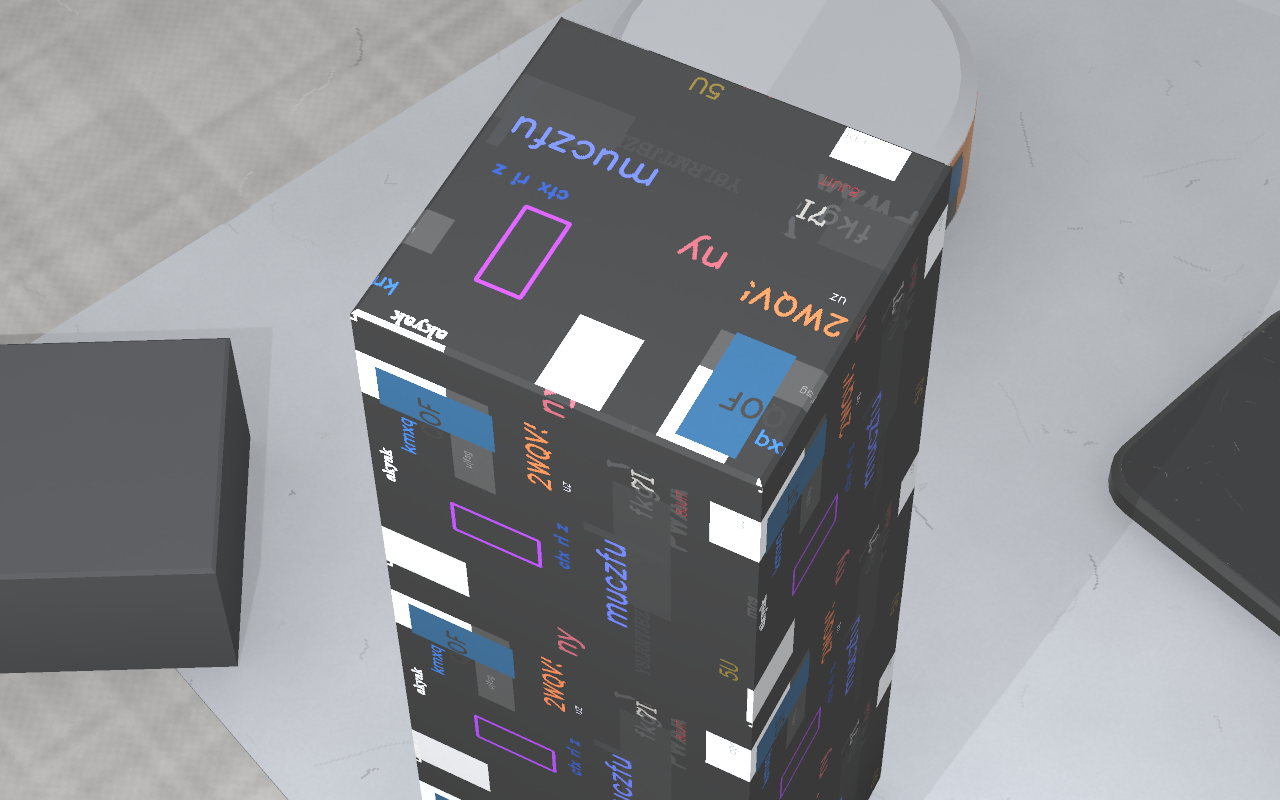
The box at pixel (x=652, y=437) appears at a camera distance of 42 cm.
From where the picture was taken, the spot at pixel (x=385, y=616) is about 63 cm away.
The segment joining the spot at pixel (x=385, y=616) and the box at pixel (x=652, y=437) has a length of 22 cm.
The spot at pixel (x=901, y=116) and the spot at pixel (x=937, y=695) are 13 cm apart.
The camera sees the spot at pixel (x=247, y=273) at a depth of 69 cm.
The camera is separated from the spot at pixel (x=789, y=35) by 68 cm.
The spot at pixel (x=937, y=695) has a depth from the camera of 62 cm.
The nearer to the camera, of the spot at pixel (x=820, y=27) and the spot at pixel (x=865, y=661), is the spot at pixel (x=865, y=661).
